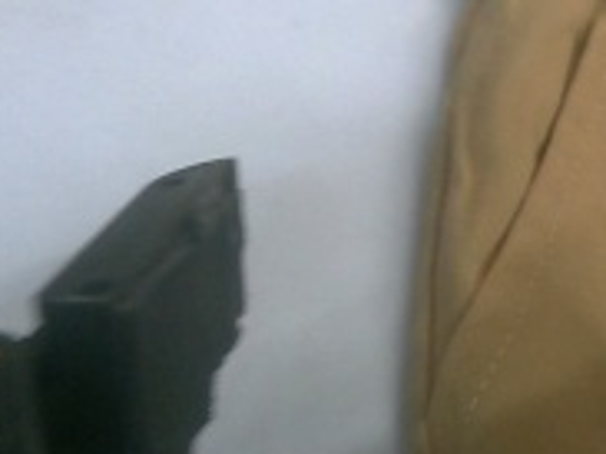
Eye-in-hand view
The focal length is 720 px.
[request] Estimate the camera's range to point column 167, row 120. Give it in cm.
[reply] 14.3 cm
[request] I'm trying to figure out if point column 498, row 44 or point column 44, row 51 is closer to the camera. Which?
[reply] point column 498, row 44
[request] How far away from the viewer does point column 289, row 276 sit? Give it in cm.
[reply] 12.6 cm
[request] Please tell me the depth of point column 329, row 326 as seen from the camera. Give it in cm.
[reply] 12.2 cm
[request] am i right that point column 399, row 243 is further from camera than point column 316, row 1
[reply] no
